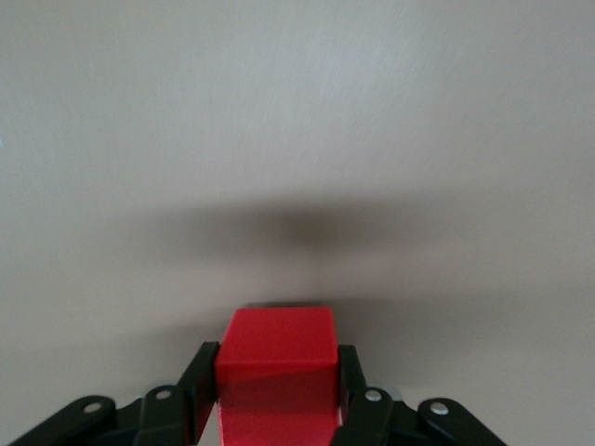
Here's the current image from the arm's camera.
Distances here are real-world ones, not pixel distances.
point-to-point distance the spot at column 466, row 430–the spot at column 125, row 72: 19 cm.
the spot at column 145, row 104 to the red block located at column 278, row 359 dist: 13 cm.
depth at the spot at column 336, row 422: 14 cm.
